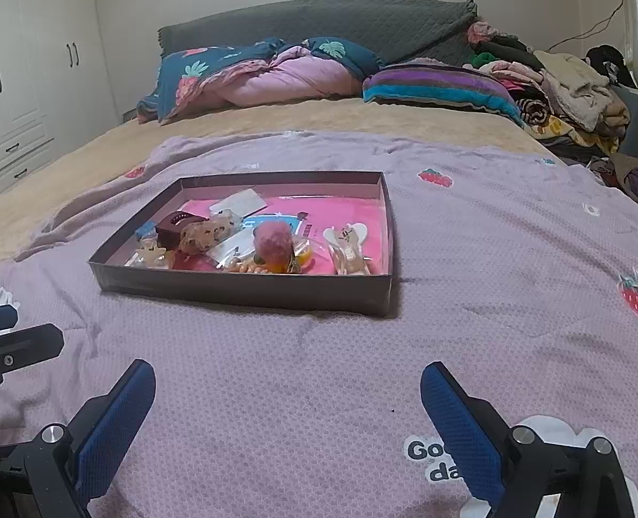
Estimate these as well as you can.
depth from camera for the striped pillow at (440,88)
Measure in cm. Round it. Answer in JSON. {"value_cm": 104}
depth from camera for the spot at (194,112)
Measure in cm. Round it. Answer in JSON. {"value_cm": 129}
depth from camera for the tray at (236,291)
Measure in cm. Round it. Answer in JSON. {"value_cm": 27}
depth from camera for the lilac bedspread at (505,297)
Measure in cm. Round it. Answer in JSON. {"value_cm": 26}
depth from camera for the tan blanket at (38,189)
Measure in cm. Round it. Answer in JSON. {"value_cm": 75}
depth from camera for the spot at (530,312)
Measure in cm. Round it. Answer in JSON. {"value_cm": 24}
